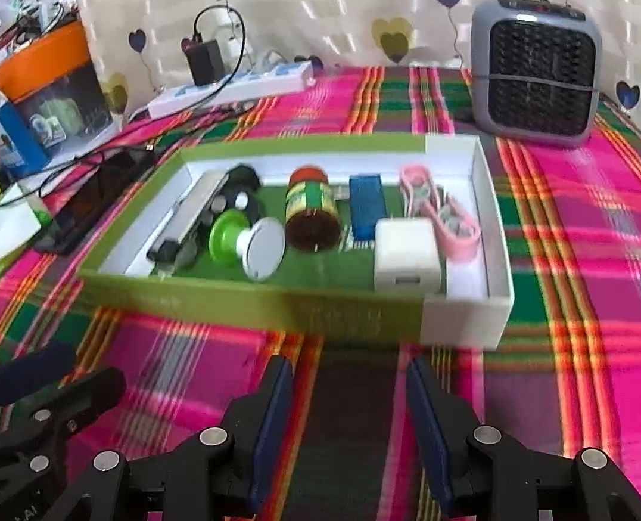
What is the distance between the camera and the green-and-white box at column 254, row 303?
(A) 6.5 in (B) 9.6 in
(A)

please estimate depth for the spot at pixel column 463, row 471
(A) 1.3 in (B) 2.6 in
(B)

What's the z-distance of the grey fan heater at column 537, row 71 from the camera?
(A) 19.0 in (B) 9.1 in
(B)

